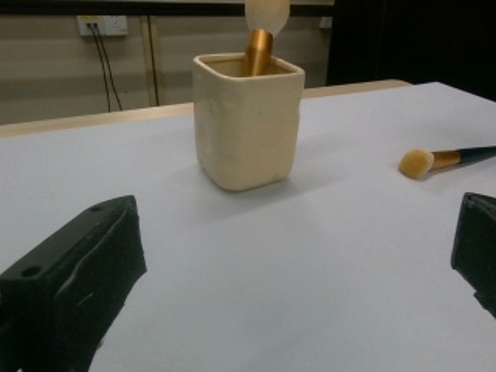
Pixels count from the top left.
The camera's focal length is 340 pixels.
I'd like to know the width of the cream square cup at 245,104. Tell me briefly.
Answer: Approximately 3.7 inches.
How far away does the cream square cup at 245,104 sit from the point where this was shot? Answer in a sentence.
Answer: The depth is 10.5 inches.
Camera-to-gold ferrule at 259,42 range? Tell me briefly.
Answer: Depth: 12.1 inches.
